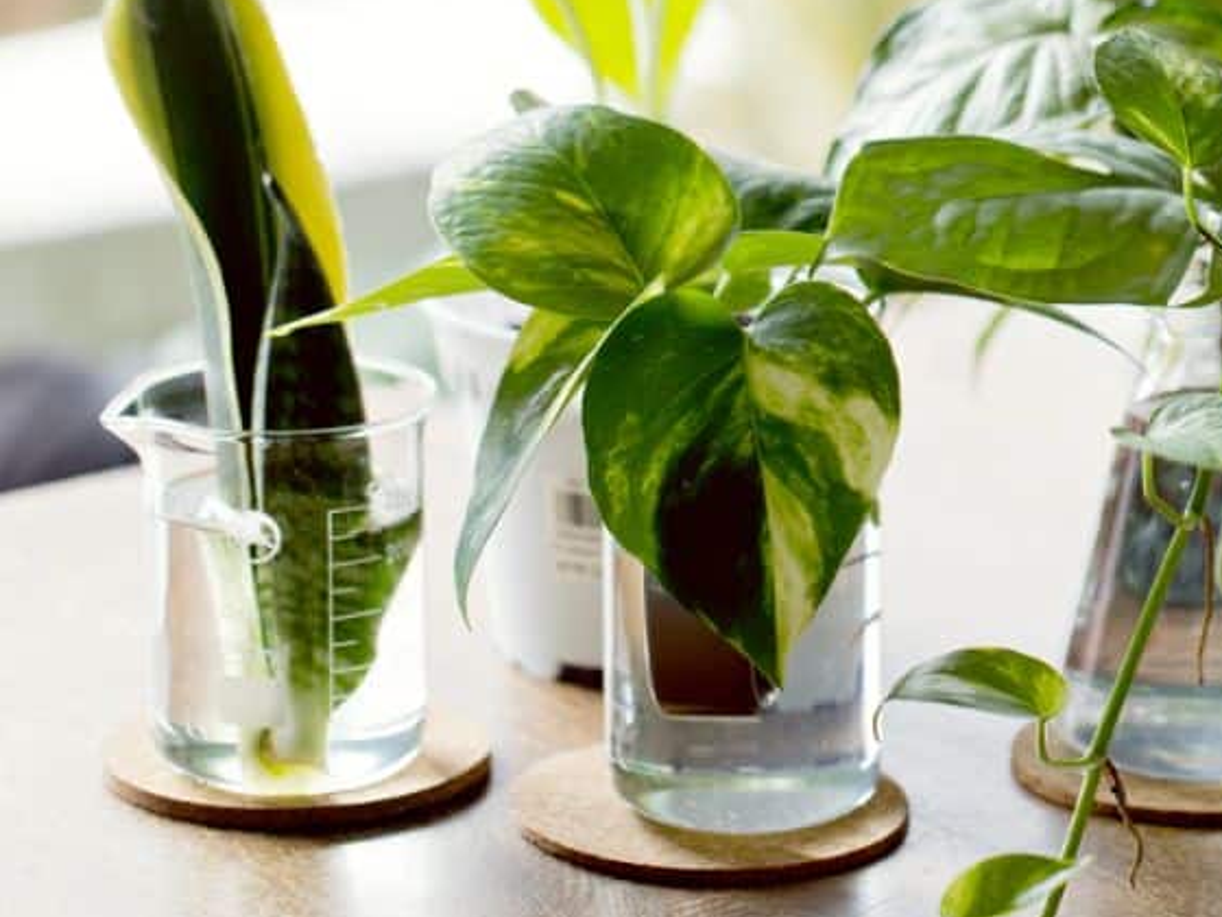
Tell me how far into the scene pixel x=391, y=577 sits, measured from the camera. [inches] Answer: Looks like 49.0 inches.
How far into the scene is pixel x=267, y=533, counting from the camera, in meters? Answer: It's about 1.221 meters away.
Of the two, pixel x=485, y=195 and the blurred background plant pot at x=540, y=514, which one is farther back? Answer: Looks like the blurred background plant pot at x=540, y=514.
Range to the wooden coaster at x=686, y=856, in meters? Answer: Depth: 1.215 meters.
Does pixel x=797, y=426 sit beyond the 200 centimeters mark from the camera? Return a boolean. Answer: False
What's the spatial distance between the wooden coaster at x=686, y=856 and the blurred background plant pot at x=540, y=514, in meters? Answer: Close to 0.147 meters.
